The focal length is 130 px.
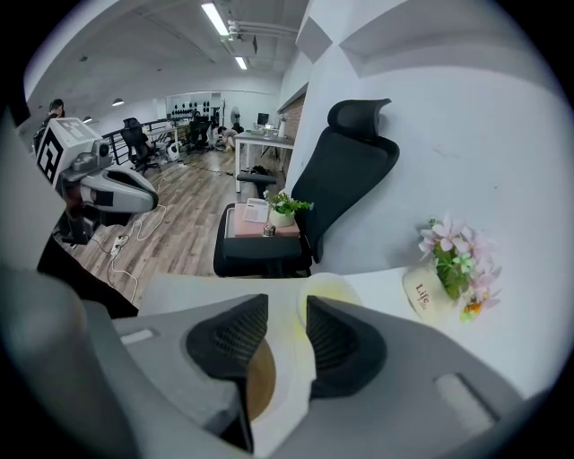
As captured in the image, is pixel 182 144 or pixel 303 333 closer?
pixel 303 333

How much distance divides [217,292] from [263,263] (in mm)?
206

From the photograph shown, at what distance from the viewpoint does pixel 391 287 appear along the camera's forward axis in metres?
0.235

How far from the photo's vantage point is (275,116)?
418.2 cm

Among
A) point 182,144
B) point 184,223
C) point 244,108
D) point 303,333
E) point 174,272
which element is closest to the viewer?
point 303,333

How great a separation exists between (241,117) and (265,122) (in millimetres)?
911

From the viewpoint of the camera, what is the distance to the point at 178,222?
3.986 feet

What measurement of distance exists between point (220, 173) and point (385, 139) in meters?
2.593

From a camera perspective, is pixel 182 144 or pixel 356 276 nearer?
pixel 356 276

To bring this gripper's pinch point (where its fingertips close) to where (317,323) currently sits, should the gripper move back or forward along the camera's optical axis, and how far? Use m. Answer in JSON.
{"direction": "back", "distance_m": 0.020}

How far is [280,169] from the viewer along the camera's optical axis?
2.785 metres

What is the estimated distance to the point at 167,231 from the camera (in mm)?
1095

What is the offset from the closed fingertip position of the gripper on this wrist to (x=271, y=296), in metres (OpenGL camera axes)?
(-0.020, -0.048, -0.084)

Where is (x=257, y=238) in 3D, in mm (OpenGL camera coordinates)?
(-96, -30, -410)

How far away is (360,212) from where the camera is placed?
0.540 m

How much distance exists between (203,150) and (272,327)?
190.62 inches

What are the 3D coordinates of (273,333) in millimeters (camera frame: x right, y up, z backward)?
(-20, -137, -151)

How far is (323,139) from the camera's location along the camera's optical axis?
2.085 feet

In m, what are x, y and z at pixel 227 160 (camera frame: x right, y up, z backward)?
(-1.439, 1.597, -2.807)

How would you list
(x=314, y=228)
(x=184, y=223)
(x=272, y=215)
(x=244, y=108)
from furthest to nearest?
(x=244, y=108) > (x=184, y=223) > (x=272, y=215) > (x=314, y=228)

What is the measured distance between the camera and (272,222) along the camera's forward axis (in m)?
0.671

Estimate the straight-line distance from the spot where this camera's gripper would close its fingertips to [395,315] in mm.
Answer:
249

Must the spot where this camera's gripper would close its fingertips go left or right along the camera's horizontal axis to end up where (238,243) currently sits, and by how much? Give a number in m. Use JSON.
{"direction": "left", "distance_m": 0.143}

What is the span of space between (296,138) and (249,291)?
112.8 centimetres

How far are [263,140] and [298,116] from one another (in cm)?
77.3

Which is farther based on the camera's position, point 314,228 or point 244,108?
point 244,108

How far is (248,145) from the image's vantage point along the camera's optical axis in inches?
91.32
